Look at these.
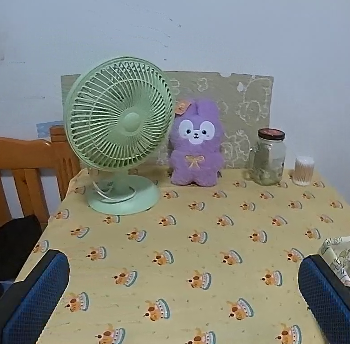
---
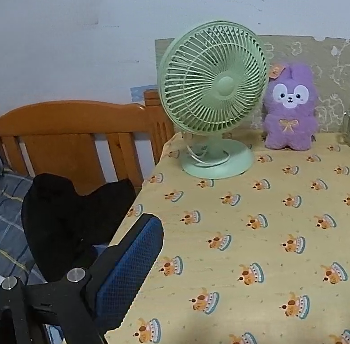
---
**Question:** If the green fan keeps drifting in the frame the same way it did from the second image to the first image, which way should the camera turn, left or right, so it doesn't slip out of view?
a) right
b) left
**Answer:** b

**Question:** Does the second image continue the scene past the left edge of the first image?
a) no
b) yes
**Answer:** b

